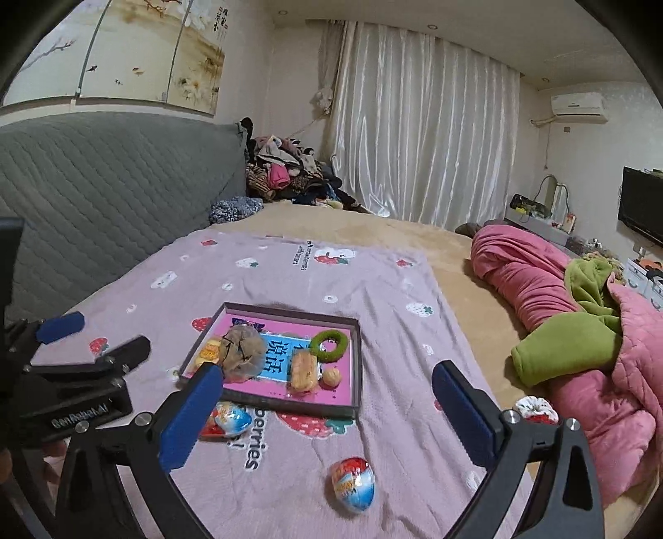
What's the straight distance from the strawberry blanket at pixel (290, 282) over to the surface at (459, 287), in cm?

57.0

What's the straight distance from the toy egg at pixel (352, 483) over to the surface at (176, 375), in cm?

34.2

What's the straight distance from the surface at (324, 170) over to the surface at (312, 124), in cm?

57.7

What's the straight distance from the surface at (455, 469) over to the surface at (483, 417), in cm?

31.7

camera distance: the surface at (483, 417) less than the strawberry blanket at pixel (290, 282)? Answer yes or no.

yes

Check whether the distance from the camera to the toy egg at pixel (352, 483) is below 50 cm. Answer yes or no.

yes

